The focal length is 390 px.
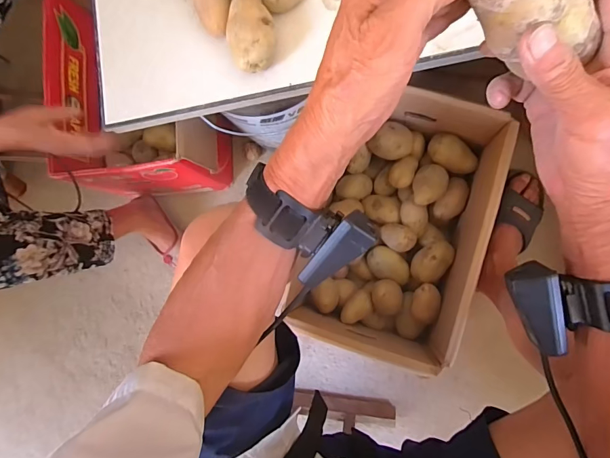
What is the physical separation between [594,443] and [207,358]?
12.23 inches

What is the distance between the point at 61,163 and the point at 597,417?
85.3 cm

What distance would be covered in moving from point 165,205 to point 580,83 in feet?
2.84

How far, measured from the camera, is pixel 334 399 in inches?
32.42

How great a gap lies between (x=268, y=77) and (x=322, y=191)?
283mm

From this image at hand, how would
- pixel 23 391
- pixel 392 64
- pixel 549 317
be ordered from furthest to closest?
pixel 23 391 > pixel 549 317 > pixel 392 64

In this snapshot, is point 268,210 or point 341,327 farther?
point 341,327

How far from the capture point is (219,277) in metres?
0.30

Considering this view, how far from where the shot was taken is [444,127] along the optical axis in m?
0.70

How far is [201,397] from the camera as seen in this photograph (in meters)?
0.32

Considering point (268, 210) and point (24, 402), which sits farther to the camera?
point (24, 402)

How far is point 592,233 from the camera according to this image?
0.892 feet

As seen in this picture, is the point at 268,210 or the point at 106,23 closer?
the point at 268,210

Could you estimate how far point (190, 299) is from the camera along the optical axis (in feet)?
1.00

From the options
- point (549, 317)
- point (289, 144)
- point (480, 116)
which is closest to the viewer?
point (289, 144)

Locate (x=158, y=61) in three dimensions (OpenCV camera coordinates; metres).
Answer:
(-0.197, -0.224, 0.535)

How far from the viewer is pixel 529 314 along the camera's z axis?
301mm

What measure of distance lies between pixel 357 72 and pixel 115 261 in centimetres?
89.0

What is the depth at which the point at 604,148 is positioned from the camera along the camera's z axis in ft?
0.79

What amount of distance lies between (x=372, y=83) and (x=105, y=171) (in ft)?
2.11

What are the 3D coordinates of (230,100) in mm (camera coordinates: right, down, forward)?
(-95, -163, 508)

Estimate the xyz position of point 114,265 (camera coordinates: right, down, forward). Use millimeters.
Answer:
(-471, 91, 961)

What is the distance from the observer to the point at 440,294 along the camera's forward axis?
0.71 meters
